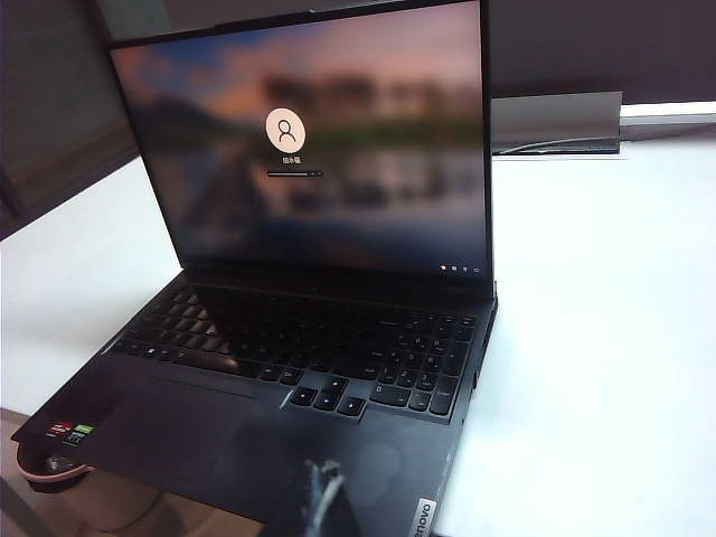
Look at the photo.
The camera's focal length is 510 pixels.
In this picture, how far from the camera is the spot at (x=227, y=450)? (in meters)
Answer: 0.373 m.
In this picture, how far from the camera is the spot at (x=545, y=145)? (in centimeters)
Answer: 73.1 cm.
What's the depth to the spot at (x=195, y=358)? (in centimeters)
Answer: 46.4 cm.
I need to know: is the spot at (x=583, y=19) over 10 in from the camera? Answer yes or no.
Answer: Yes.
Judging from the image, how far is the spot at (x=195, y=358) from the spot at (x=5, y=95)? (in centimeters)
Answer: 225.3 cm.
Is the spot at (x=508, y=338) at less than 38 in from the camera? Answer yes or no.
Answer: Yes.
